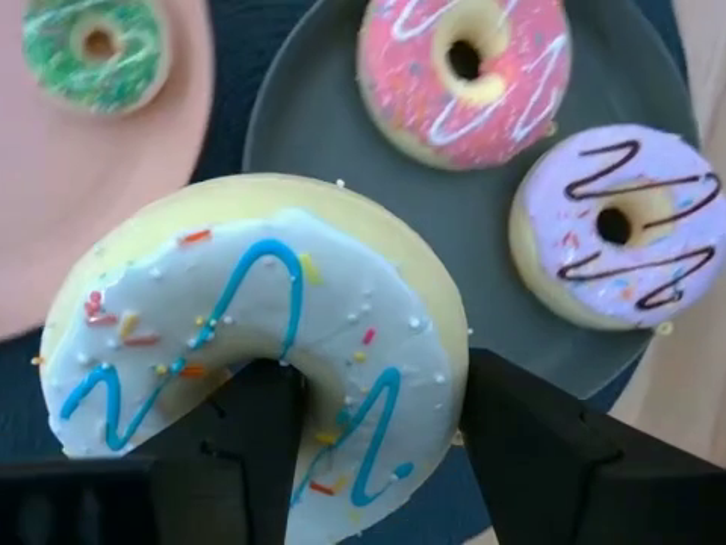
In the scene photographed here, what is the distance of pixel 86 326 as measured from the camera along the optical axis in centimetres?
7.3

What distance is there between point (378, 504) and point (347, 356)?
35 millimetres

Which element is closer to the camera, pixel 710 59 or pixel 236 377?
pixel 236 377

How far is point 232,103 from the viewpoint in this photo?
19.3 centimetres

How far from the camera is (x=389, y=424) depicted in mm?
86

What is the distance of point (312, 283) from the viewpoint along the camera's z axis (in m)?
0.075

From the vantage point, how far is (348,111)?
198 millimetres

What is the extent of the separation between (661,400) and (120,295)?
257mm

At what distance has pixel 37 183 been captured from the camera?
16.8 cm

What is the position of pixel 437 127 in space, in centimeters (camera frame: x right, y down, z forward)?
(2.7, -5.2, 17.9)

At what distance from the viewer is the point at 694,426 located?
0.247m

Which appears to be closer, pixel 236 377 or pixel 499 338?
pixel 236 377

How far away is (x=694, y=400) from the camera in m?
0.246

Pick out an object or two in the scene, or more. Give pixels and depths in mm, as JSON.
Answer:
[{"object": "white sprinkled donut", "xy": [254, 327], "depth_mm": 77}]

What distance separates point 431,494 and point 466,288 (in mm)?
96

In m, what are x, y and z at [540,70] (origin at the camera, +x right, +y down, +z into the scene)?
(0.065, -0.074, 0.182)

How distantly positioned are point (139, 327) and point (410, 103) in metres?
0.132
